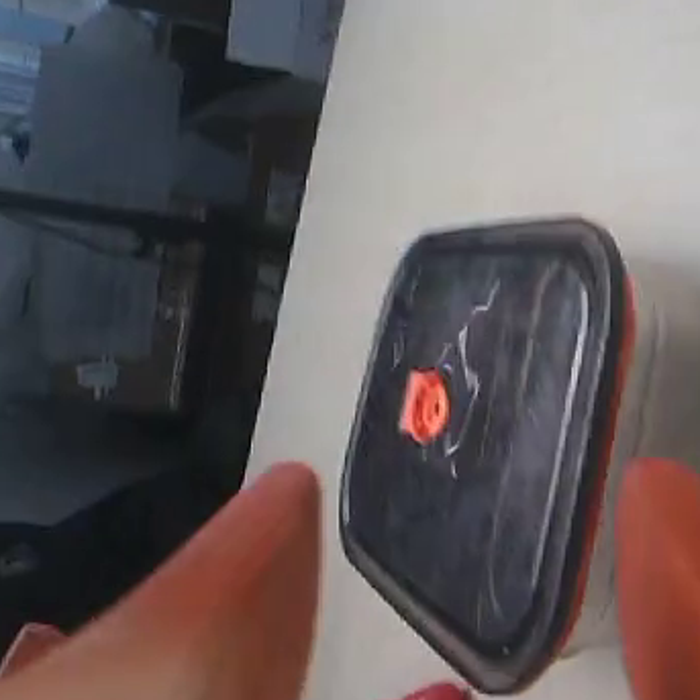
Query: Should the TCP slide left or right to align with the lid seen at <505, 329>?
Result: For the lid seen at <505, 329>, it's right.
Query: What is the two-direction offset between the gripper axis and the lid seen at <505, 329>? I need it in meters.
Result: Move 0.012 m right and 0.080 m down.
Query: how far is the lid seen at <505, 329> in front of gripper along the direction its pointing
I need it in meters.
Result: About 0.238 m along the axis.
